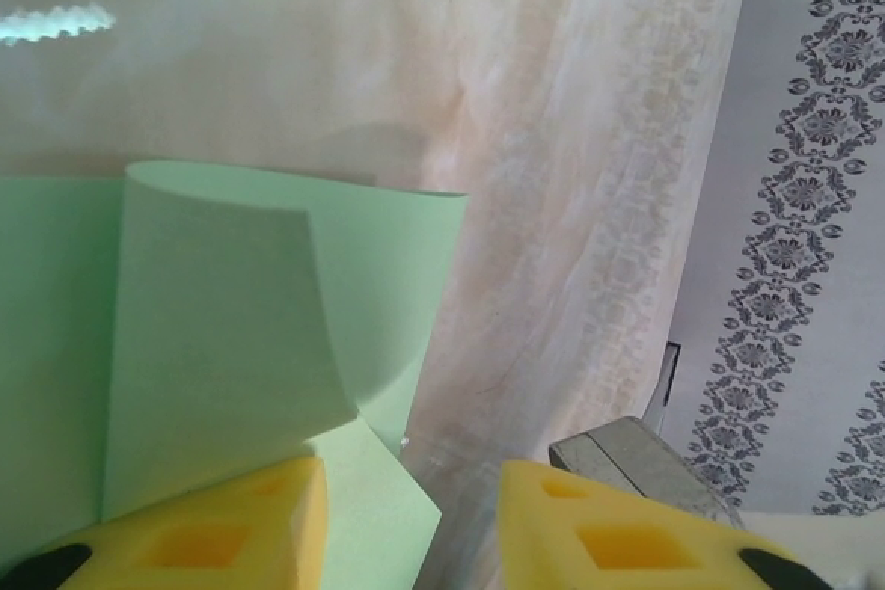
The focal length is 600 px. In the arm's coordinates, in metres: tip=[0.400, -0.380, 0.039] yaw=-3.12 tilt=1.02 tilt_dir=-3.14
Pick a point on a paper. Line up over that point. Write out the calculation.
Paper: pixel (222, 310)
Spot straight below the gripper: (323, 442)
Offset right in the picture ≈ -0.014 m
Offset up in the picture ≈ 0.033 m
Picture right, in the arm's axes = (cos(yaw), sin(yaw)) = (cos(-3.12), sin(-3.12)) = (-1.000, -0.022)
Picture up, in the arm's axes = (-sin(yaw), cos(yaw)) = (0.022, -1.000)
Move = offset right × picture right + offset up × picture up = -0.014 × (-1.000, -0.022) + 0.033 × (0.022, -1.000) = (0.015, -0.033) m
Goal = tip + move = (0.400, -0.380) + (0.015, -0.033) = (0.415, -0.413) m
Length of the move = √(0.015² + (-0.033)²) = 0.036 m
Lined up to begin with (within 0.02 m)? 0.036 ≥ 0.02, so no
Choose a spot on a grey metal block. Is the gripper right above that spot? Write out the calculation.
Grey metal block: pixel (629, 445)
Spot straight below the gripper: (323, 442)
Offset right in the picture ≈ 0.048 m
Offset up in the picture ≈ -0.018 m
Picture right, in the arm's axes = (cos(yaw), sin(yaw)) = (cos(-3.12), sin(-3.12)) = (-1.000, -0.022)
Picture up, in the arm's axes = (-sin(yaw), cos(yaw)) = (0.022, -1.000)
Move = offset right × picture right + offset up × picture up = 0.048 × (-1.000, -0.022) + (-0.018) × (0.022, -1.000) = (-0.048, 0.017) m
Goal = tip + move = (0.400, -0.380) + (-0.048, 0.017) = (0.352, -0.363) m
Length of the move = √((-0.048)² + 0.017²) = 0.051 m
Lined up (within 0.02 m)? 0.051 ≥ 0.02, so no
